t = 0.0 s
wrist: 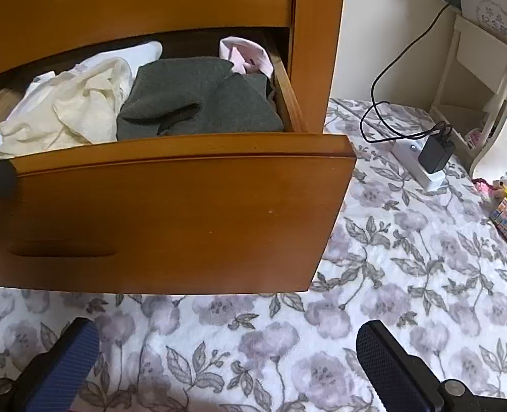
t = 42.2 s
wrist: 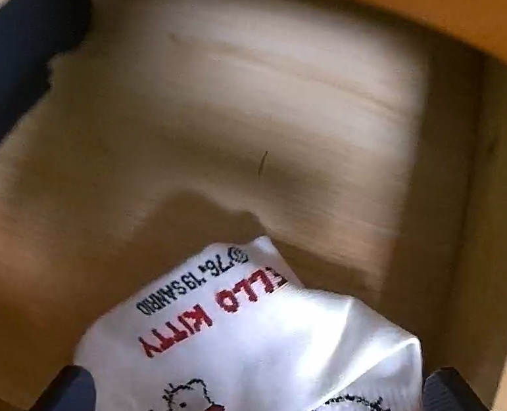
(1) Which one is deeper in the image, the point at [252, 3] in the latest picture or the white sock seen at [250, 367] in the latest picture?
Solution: The point at [252, 3] in the latest picture.
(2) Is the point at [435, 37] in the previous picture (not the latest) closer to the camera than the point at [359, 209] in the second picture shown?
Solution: No.
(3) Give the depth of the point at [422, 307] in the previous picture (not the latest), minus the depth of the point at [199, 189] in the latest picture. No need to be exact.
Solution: 7 inches.
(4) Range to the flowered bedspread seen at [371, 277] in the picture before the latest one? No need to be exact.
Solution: 16 inches.
